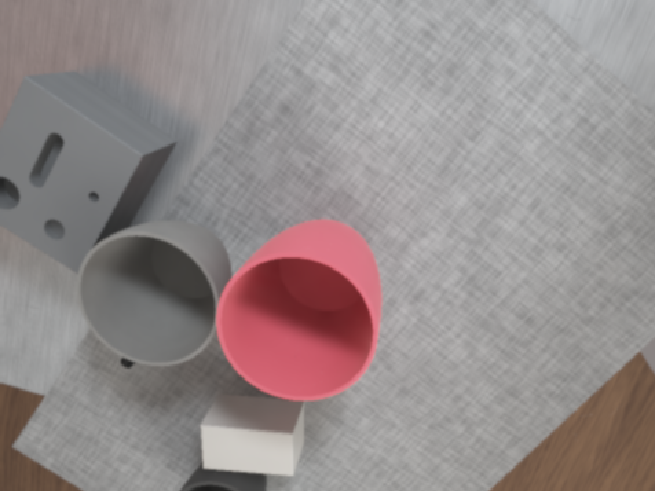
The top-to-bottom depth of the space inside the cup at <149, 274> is 0.07 m.
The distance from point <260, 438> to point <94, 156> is 0.22 m.
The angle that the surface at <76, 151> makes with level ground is 0 degrees.
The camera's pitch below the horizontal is 71 degrees.
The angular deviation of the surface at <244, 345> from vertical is 1 degree.
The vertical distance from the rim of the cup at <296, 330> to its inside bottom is 0.11 m.
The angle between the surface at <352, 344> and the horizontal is 86 degrees.
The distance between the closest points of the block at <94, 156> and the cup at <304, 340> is 0.09 m.
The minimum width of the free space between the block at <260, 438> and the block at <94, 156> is 0.13 m.
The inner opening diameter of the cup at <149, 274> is 0.08 m.
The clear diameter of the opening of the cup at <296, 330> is 0.09 m.
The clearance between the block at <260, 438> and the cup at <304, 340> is 0.07 m.
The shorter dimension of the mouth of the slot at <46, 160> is 0.01 m.
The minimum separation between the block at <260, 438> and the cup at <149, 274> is 0.07 m.
